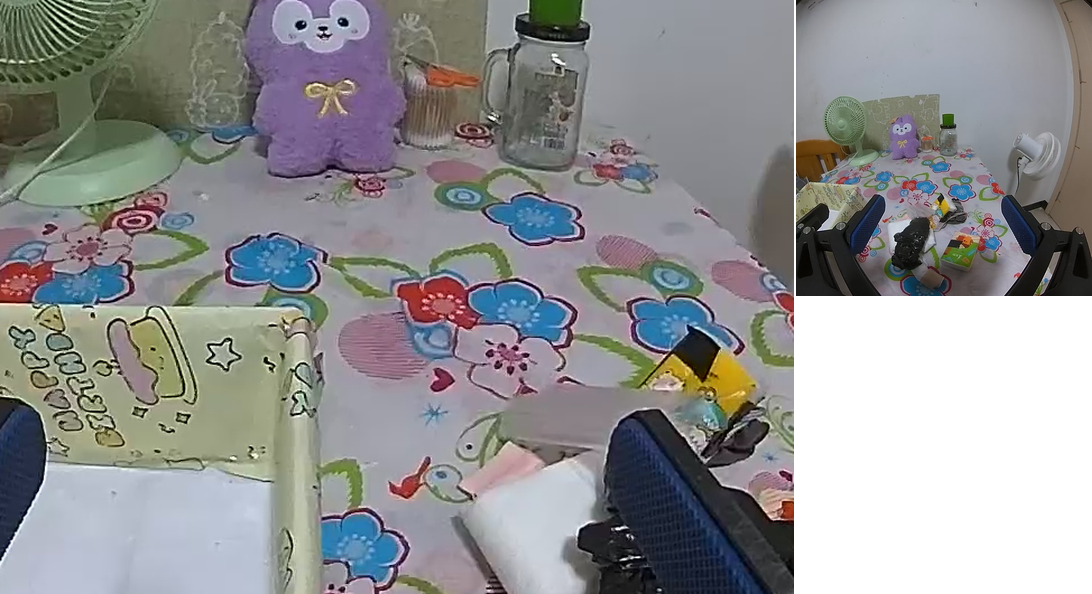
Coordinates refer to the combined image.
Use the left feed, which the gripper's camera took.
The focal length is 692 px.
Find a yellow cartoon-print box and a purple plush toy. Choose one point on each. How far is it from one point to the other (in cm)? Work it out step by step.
Yellow cartoon-print box: at (101, 544), depth ≈ 26.3 cm
Purple plush toy: at (323, 70), depth ≈ 61.3 cm
Difference across the image ≈ 28.8 cm
Depth difference = 61.3 - 26.3 = 35.0 cm
Distance = √(difference across the image² + depth difference²) = √(28.8² + 35.0²) = 45.3 cm
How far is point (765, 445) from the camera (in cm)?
31.0
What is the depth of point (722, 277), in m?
0.464
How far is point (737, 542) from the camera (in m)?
0.069
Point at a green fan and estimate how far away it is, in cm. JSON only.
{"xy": [36, 11], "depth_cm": 46.5}
